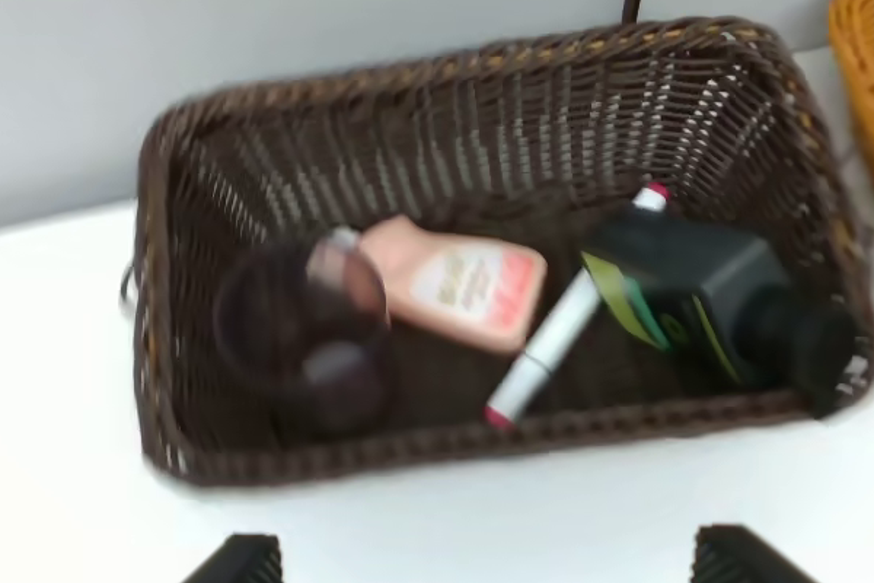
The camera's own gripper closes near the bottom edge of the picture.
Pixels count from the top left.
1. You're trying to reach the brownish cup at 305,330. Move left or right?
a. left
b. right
a
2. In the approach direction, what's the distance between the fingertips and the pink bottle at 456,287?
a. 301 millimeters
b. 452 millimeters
a
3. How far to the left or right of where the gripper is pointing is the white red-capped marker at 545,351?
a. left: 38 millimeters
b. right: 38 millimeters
b
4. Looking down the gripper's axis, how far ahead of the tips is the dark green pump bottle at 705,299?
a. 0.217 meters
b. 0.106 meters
a
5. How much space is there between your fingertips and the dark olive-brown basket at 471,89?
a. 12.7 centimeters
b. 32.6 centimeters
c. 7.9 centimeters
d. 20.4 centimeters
b
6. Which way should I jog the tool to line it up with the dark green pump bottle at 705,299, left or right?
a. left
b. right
b
